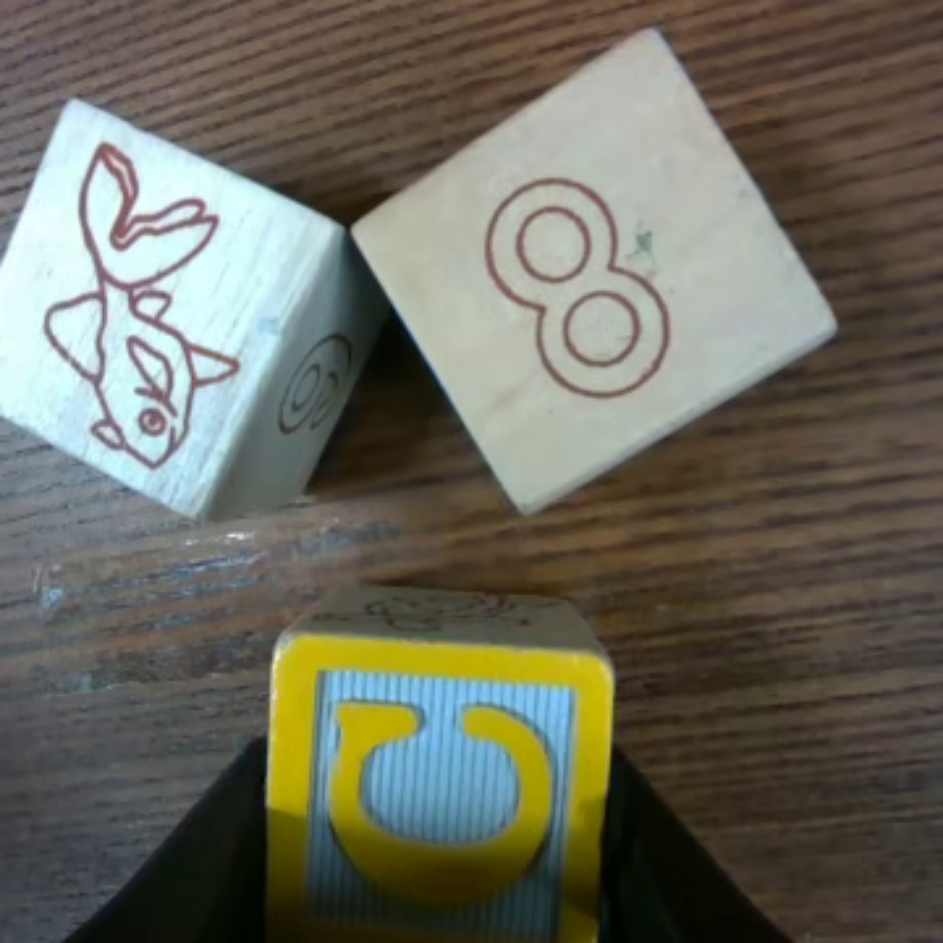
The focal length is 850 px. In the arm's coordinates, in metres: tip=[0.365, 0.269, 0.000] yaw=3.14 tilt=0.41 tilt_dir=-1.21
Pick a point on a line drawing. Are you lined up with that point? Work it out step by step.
Line drawing: at (142, 368)
Spot straight below the gripper: (432, 781)
Error right in the picture ≈ -0.024 m
Error up in the picture ≈ 0.044 m
Picture right, in the arm's axes = (cos(yaw), sin(yaw)) = (cos(3.14), sin(3.14)) = (-1.000, 0.002)
Picture up, in the arm's axes = (-sin(yaw), cos(yaw)) = (-0.002, -1.000)
Move = error right × picture right + error up × picture up = -0.024 × (-1.000, 0.002) + 0.044 × (-0.002, -1.000) = (0.024, -0.044) m
Goal = tip + move = (0.365, 0.269) + (0.024, -0.044) = (0.389, 0.225) m
Length of the move = √(0.024² + (-0.044)²) = 0.050 m
Lined up (within 0.02 m)? 0.050 ≥ 0.02, so no
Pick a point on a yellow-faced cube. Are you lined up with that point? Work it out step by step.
Yellow-faced cube: at (438, 724)
Spot straight below the gripper: (432, 781)
Error right in the picture ≈ 0.004 m
Error up in the picture ≈ 0.014 m
Picture right, in the arm's axes = (cos(yaw), sin(yaw)) = (cos(3.14), sin(3.14)) = (-1.000, 0.002)
Picture up, in the arm's axes = (-sin(yaw), cos(yaw)) = (-0.002, -1.000)
Move = error right × picture right + error up × picture up = 0.004 × (-1.000, 0.002) + 0.014 × (-0.002, -1.000) = (-0.004, -0.014) m
Goal = tip + move = (0.365, 0.269) + (-0.004, -0.014) = (0.361, 0.255) m
Length of the move = √((-0.004)² + (-0.014)²) = 0.015 m
Lined up (within 0.02 m)? 0.015 < 0.02, so yes
